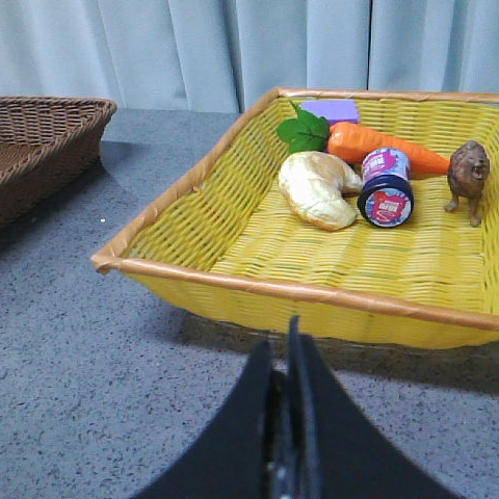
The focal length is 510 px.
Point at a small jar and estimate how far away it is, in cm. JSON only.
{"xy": [386, 202], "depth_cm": 45.5}
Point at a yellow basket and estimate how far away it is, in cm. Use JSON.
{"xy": [219, 246], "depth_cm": 44.5}
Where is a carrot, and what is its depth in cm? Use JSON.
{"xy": [351, 140], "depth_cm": 51.3}
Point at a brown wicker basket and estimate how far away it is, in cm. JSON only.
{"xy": [23, 140], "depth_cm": 69.1}
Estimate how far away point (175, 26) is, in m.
0.734
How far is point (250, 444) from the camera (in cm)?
7.4
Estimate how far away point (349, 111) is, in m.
0.559
